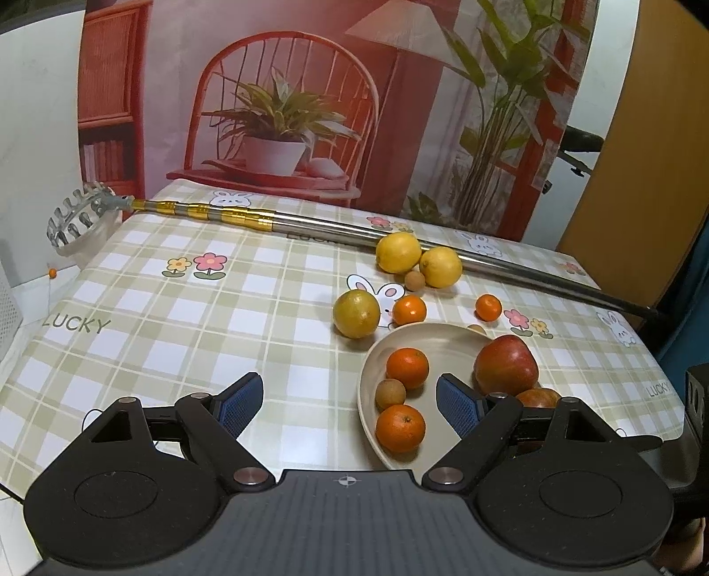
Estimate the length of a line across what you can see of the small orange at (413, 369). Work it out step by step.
Physical size: about 3.7 cm
Edge pixels: (390, 355), (426, 378)
Size in the image = sqrt((426 - 390)^2 + (378 - 355)^2) = 43 px
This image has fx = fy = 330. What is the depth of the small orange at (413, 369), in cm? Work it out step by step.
Distance from the camera = focal length * physical size / size in the image = 330 * 3.7 / 43 = 28.4 cm
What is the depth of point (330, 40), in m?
0.52
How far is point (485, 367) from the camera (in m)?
0.28
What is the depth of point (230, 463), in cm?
6.4
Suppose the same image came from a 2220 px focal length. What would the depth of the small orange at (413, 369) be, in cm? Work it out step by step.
Distance from the camera = focal length * physical size / size in the image = 2220 * 3.7 / 43 = 191.0 cm
